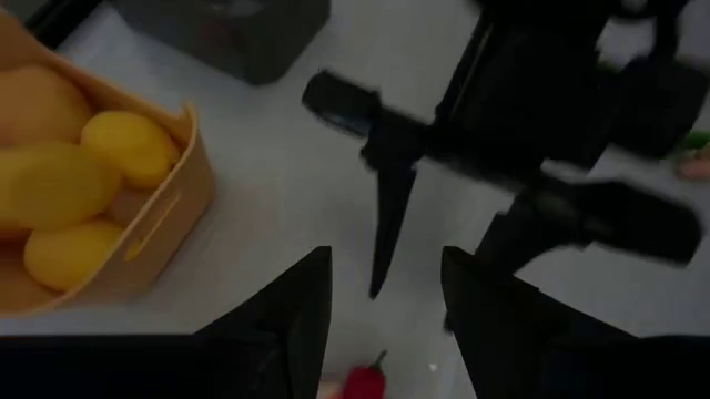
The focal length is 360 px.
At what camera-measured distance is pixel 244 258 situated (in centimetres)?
27.7

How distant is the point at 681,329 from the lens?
0.278m

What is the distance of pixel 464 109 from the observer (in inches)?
5.99

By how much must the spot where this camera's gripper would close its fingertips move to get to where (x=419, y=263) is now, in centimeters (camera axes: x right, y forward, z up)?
(3.9, 17.5, -2.9)

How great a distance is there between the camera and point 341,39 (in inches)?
14.09

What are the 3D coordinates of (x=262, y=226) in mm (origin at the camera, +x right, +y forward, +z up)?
(-76, 287, -19)

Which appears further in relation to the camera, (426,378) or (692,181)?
(692,181)

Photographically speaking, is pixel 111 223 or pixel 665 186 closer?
pixel 111 223

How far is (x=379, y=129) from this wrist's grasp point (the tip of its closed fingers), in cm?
9.2

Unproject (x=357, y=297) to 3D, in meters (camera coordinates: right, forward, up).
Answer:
(0.000, 0.272, -0.072)

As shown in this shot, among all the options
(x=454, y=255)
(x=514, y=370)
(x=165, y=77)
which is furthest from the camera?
(x=165, y=77)

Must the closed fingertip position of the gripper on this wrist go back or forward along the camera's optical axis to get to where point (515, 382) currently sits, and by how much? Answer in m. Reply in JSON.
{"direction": "back", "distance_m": 0.043}

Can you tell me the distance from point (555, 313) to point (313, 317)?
0.157ft

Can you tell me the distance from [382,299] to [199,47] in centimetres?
26.2

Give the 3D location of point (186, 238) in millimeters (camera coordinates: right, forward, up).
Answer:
(-133, 279, -28)

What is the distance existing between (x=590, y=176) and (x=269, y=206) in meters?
0.281

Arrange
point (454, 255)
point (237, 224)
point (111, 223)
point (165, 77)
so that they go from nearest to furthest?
point (454, 255) < point (111, 223) < point (237, 224) < point (165, 77)

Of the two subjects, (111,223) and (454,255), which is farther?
(111,223)

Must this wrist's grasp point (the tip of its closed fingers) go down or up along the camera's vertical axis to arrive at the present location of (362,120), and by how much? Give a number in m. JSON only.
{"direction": "up", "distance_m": 0.061}

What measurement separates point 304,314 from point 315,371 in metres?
0.023

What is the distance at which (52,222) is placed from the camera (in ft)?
0.711

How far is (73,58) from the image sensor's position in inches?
13.04

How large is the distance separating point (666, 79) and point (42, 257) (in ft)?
1.065

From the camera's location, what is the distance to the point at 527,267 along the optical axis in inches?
11.37

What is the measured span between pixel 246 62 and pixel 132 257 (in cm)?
17.6

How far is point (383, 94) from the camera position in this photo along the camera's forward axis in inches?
13.29

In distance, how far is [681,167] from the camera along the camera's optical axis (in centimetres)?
30.2
